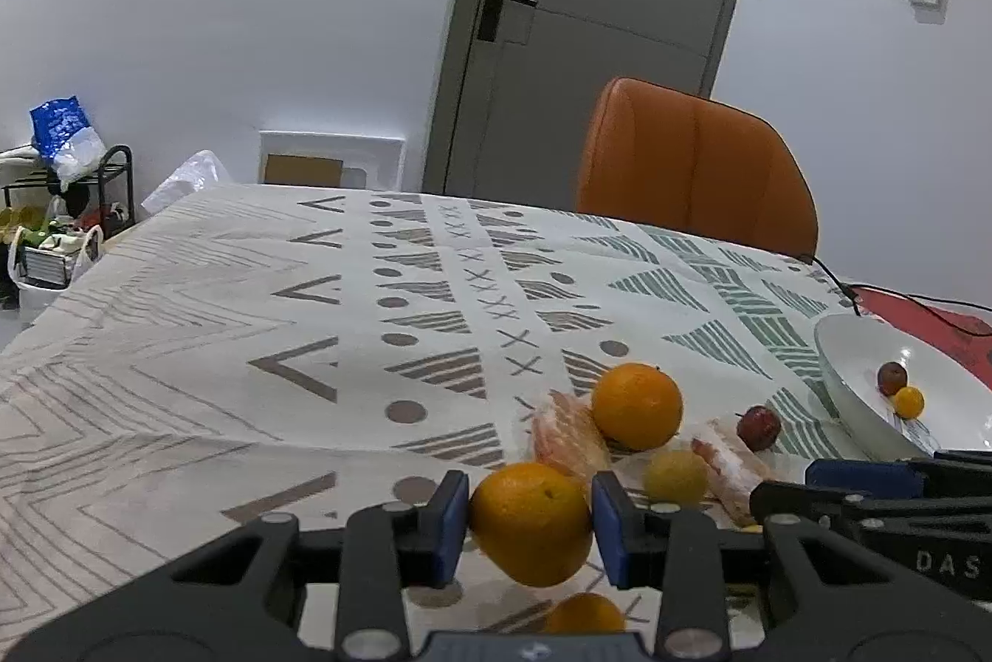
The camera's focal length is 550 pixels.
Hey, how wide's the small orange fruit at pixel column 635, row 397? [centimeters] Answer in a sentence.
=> A grasp on the small orange fruit at pixel column 635, row 397 requires a jaw opening of about 4.2 centimeters.
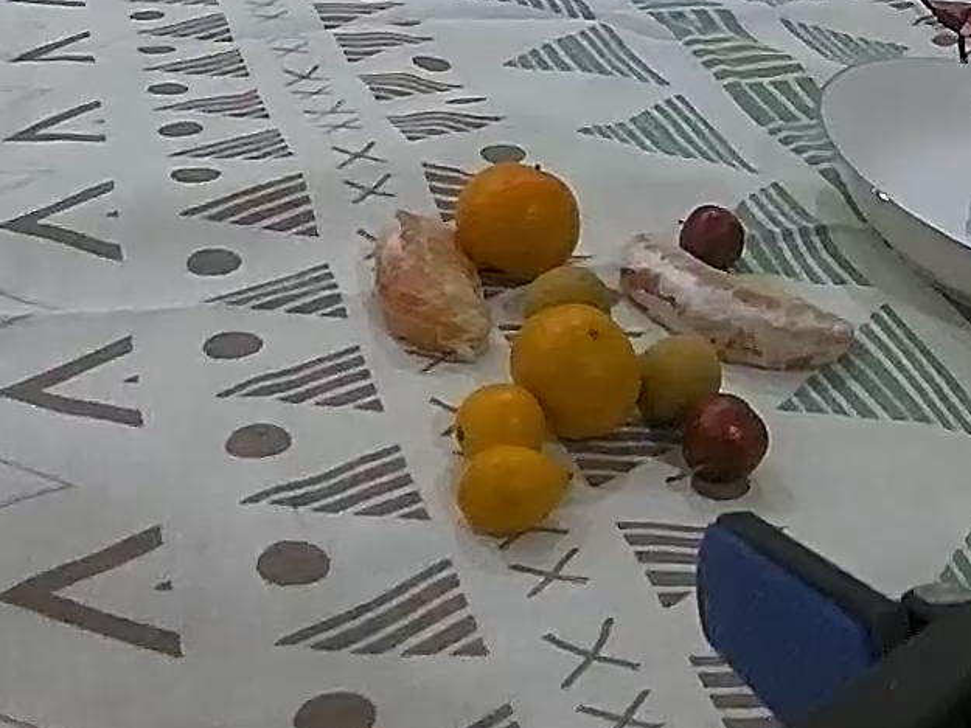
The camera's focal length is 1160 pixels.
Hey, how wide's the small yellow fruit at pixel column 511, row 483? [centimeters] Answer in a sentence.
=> A grasp on the small yellow fruit at pixel column 511, row 483 requires a jaw opening of about 2.6 centimeters.
